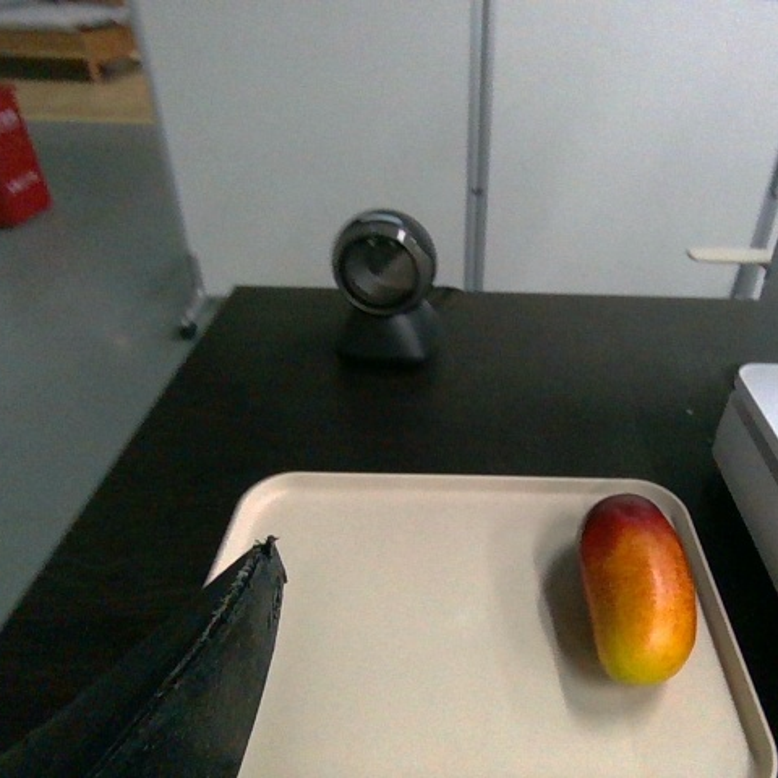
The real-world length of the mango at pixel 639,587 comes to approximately eleven centimetres.
